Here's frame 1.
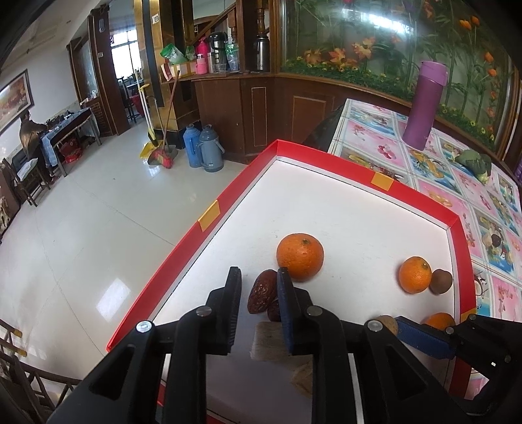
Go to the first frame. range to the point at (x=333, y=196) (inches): 8.1
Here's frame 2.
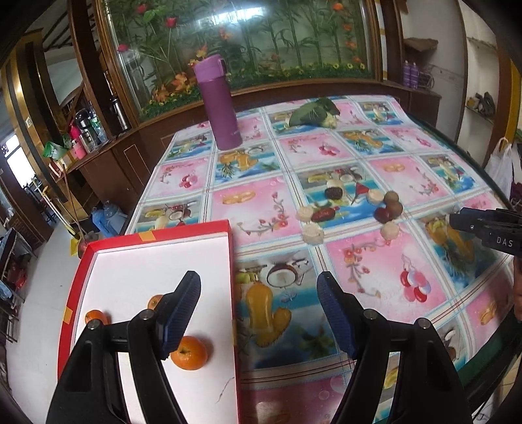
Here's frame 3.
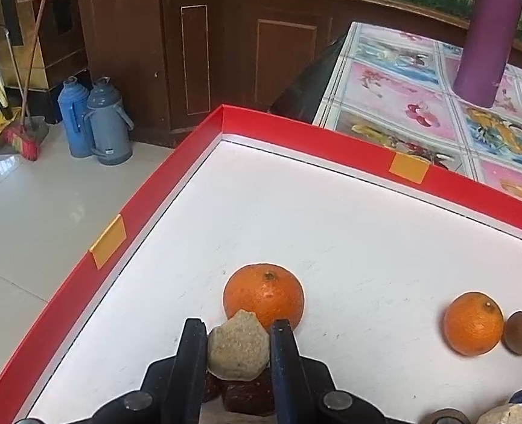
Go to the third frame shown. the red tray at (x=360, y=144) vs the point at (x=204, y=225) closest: point at (x=204, y=225)
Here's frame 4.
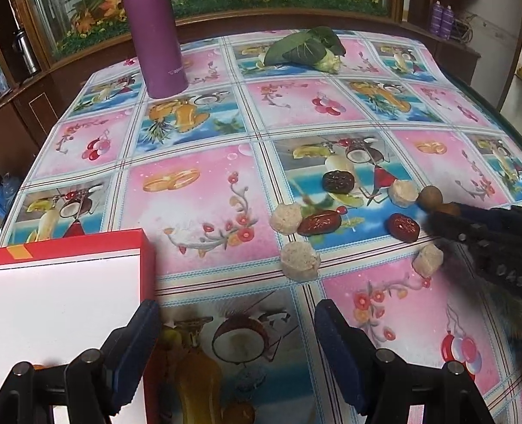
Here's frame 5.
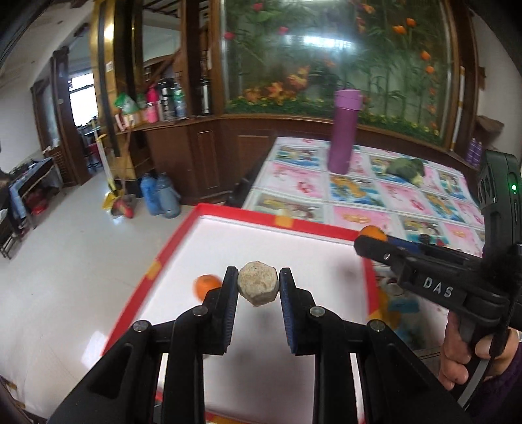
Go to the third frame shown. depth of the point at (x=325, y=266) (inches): 7.5
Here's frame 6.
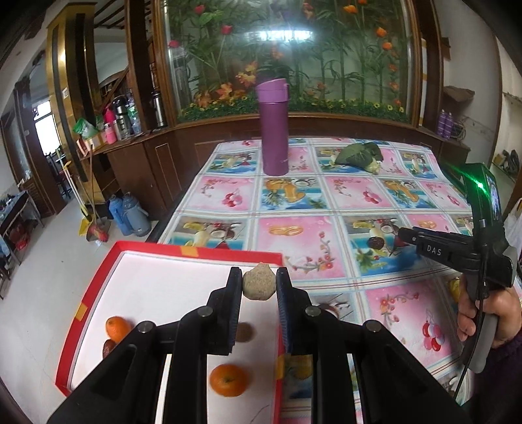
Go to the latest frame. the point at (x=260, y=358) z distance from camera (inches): 6.8
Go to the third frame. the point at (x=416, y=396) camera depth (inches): 5.6
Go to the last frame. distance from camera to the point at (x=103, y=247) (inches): 55.7
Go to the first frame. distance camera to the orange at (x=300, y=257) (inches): 4.9
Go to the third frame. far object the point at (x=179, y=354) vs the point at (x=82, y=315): point at (x=82, y=315)
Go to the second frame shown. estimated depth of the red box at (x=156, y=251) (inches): 10.3
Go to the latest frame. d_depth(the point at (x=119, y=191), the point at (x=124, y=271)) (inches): 50.1
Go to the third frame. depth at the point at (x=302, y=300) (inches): 5.9
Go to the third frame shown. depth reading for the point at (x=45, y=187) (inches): 56.4
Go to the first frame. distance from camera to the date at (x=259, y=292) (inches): 4.8
